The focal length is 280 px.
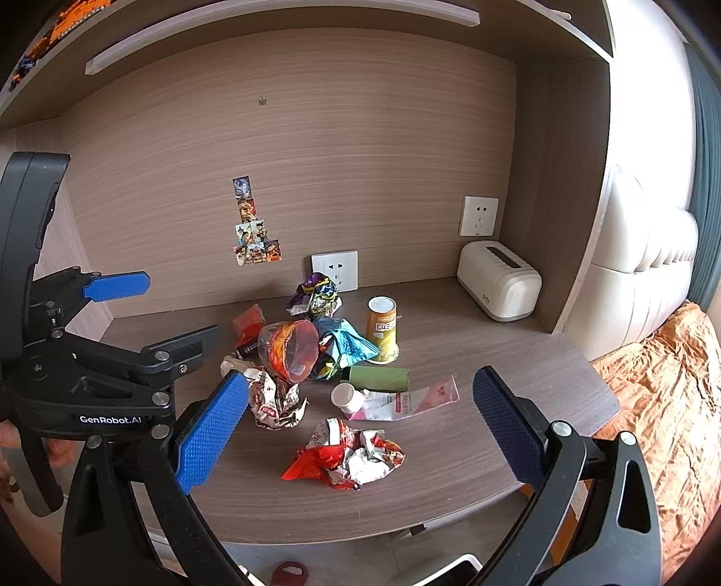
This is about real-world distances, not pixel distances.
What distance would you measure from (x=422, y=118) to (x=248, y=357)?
48.2 cm

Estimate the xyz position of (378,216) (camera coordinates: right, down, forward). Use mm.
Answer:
(35, -142, 488)

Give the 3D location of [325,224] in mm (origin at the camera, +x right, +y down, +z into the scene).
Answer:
(-60, -124, 477)

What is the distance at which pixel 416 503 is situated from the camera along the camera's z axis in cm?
22.5

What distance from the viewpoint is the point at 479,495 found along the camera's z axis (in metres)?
0.224

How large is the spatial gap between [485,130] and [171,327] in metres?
0.723

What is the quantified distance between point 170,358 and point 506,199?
2.031 ft

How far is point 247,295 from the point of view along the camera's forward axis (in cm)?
52.3

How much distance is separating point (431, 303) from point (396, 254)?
0.386 feet

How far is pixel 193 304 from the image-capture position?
0.507m

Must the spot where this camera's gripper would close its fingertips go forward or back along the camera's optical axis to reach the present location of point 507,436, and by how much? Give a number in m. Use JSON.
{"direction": "back", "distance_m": 0.051}

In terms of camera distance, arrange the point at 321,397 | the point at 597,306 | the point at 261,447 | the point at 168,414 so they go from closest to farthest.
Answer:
the point at 168,414 → the point at 261,447 → the point at 321,397 → the point at 597,306

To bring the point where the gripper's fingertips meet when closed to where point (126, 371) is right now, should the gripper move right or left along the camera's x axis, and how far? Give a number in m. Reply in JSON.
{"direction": "left", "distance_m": 0.099}

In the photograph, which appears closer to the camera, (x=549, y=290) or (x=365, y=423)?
(x=365, y=423)

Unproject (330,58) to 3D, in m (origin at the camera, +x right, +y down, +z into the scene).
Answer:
(-0.045, -0.370, 0.314)

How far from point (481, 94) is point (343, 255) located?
1.362 ft

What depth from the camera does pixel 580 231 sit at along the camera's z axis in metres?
0.335

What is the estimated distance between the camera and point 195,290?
1.609 feet

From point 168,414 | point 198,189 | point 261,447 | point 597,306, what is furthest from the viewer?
point 597,306

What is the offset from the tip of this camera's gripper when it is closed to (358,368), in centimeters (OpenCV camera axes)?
(-0.3, 6.0, 22.9)

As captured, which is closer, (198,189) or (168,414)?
(168,414)

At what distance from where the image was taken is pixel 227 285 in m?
0.502

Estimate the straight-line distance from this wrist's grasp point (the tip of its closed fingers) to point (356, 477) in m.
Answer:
0.158

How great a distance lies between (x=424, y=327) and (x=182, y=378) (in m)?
0.409

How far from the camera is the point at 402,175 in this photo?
45.1cm

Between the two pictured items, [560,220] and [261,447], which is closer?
[261,447]

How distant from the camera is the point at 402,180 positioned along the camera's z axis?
45.7 cm
